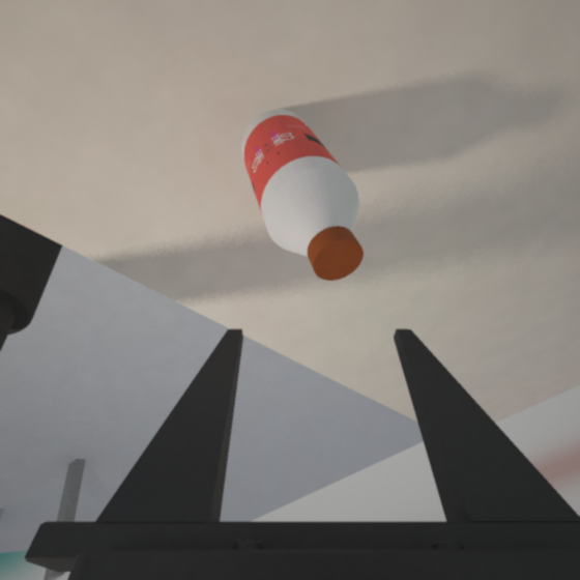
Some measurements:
| camera-to-bottle located at (302, 193) distance | 18.5 centimeters |
| range to the point at (250, 256) | 36.8 centimeters |
| farther object (the point at (175, 361) | the point at (470, 78)) | the point at (175, 361) |
| the point at (265, 164) depth value | 21.6 centimeters |
